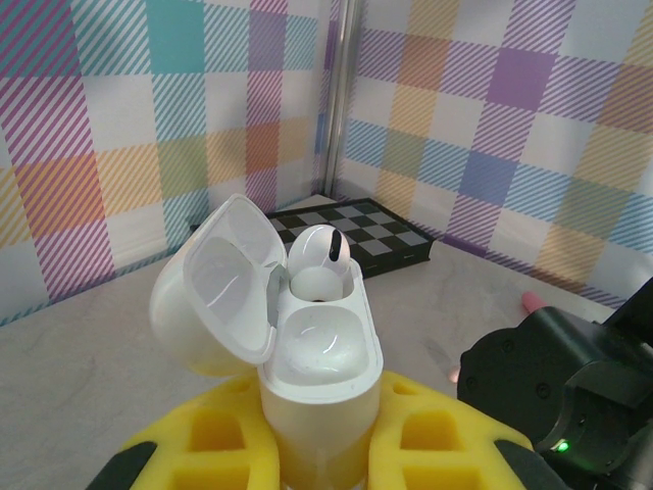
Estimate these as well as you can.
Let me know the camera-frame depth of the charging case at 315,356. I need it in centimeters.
7.0 centimeters
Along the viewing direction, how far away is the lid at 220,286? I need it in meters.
0.070 meters
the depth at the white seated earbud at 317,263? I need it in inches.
3.4 inches
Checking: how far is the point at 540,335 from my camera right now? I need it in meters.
0.179 meters
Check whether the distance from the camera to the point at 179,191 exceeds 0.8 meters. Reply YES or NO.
NO
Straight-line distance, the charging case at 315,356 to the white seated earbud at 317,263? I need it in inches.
0.9 inches
